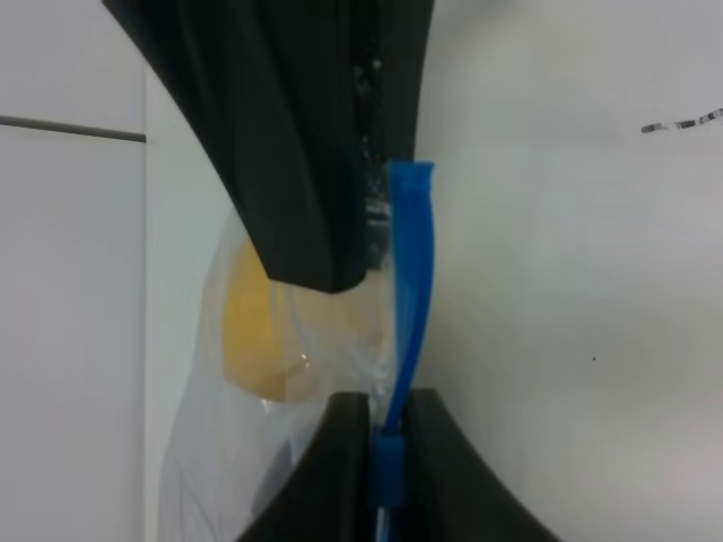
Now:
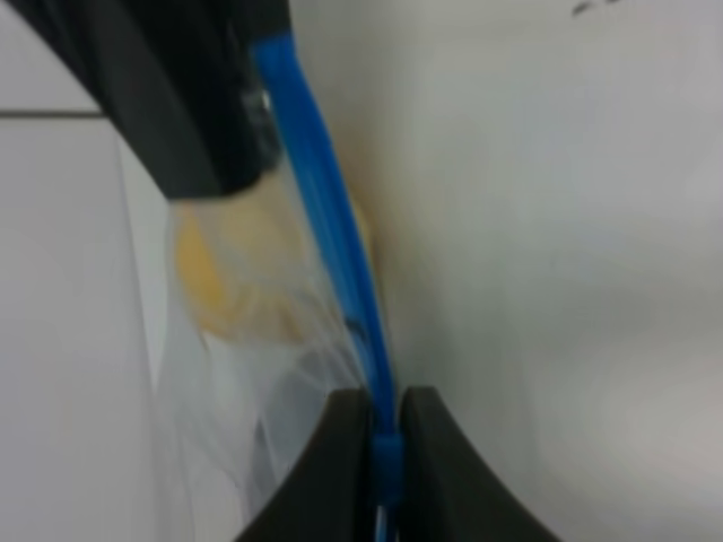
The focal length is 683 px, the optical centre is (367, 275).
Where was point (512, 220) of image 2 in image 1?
[549, 318]
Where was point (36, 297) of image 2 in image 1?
[44, 318]
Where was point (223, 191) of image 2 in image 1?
[332, 289]
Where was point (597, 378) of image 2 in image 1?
[619, 482]
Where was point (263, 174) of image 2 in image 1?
[367, 273]
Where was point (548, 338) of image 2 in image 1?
[574, 436]
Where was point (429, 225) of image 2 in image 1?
[465, 309]
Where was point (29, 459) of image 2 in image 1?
[13, 480]
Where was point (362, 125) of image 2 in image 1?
hidden
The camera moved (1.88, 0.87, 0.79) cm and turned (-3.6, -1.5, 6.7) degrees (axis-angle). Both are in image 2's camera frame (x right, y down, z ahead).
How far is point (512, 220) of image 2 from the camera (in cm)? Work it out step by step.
Same point in image 1: (549, 318)
Lens distortion: small
With the camera's turn undone = (549, 318) rotated by (3.6, 1.5, -6.7) degrees = (569, 253)
Disparity in x = 569 - 512 = 57 px
Pixels from centre = 569 - 367 = 202 px
Depth = (focal length * move right - pixels from centre * move ahead) / disparity = (683 * 1.88 - 202 * 0.79) / 57 = (1284.04 - 159.58) / 57 = 1124.46 / 57 = 19.7 cm
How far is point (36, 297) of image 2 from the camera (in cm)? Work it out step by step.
Same point in image 1: (44, 318)
Lens distortion: small
With the camera's turn undone = (44, 318) rotated by (3.6, 1.5, -6.7) degrees = (71, 311)
Disparity in x = 71 - 36 = 35 px
Pixels from centre = 71 - 367 = -296 px
Depth = (focal length * move right - pixels from centre * move ahead) / disparity = (683 * 1.88 - (-296) * 0.79) / 35 = (1284.04 - (-233.84)) / 35 = 1517.88 / 35 = 43.4 cm
